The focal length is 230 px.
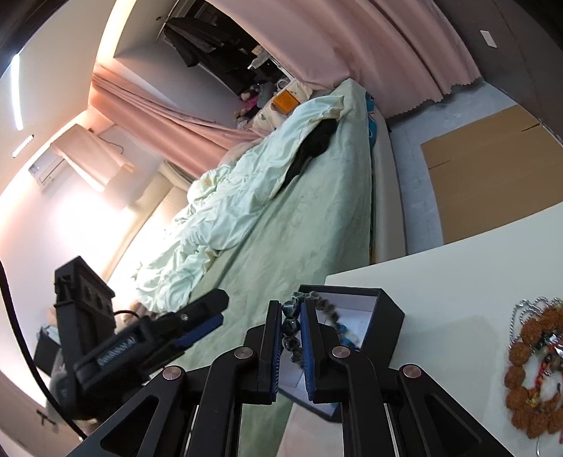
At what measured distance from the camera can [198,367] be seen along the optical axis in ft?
1.342

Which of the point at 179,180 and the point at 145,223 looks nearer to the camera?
the point at 145,223

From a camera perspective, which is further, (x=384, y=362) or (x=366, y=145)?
(x=366, y=145)

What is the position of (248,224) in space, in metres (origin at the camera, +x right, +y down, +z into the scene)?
(-0.100, -0.011, 0.692)

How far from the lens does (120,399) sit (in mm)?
98

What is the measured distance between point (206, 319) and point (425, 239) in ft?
2.585

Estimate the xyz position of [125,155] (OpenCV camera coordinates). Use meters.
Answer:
(-1.696, -0.830, 2.037)

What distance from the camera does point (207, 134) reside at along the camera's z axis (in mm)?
1809

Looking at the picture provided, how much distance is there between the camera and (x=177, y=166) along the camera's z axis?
2.265 metres

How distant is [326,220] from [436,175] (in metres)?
0.732

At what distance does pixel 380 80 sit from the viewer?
3.587 ft

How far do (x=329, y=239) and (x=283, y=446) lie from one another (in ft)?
1.047

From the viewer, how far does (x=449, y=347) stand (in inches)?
5.38

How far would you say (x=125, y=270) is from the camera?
1.679 metres

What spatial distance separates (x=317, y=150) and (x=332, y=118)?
0.140m

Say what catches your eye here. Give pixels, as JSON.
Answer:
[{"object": "black cable", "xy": [10, 308]}]

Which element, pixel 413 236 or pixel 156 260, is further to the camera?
pixel 156 260

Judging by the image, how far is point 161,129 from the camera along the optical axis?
185.8cm
